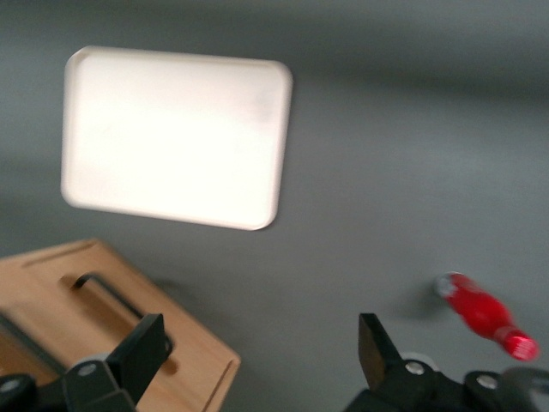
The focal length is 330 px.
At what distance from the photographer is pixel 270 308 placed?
22.55 inches

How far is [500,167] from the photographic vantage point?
503 millimetres

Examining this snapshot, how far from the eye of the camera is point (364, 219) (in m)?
0.537

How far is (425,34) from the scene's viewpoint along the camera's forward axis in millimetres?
498

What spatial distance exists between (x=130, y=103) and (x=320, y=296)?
1.521 ft

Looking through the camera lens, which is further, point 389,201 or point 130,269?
point 130,269

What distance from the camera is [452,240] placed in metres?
0.523

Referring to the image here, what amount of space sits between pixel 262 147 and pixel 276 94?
8.7 centimetres

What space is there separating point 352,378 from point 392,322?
0.123 m

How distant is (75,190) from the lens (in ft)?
1.951

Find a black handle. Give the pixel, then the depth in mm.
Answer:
(126, 303), 470 mm

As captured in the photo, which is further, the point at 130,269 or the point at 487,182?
the point at 130,269

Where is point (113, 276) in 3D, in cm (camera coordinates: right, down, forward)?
(-27.3, 11.6, 54.4)

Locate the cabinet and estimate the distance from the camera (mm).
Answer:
(103,318), 452 mm

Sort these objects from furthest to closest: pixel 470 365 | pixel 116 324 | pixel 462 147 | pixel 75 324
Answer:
pixel 470 365 → pixel 462 147 → pixel 116 324 → pixel 75 324

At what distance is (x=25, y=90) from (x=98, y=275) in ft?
1.249

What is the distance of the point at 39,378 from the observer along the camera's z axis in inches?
12.97

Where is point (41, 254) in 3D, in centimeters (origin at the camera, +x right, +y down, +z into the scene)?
(-34.8, 7.1, 48.0)

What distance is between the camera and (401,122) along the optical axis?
1.689ft
